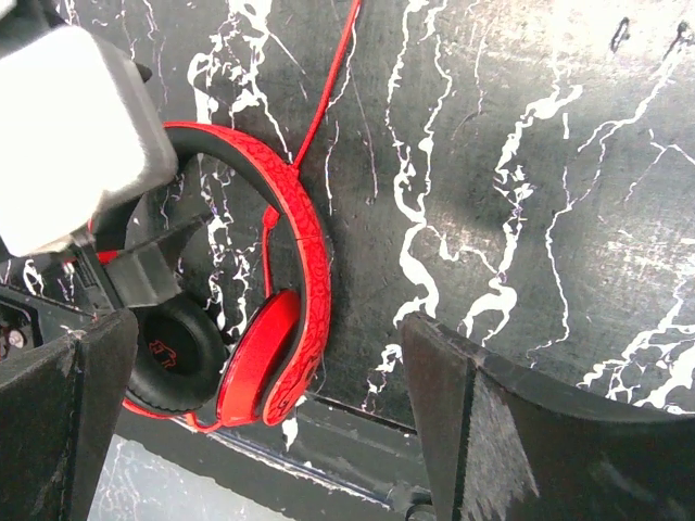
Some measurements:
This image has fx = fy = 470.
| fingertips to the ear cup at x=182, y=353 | 8 inches |
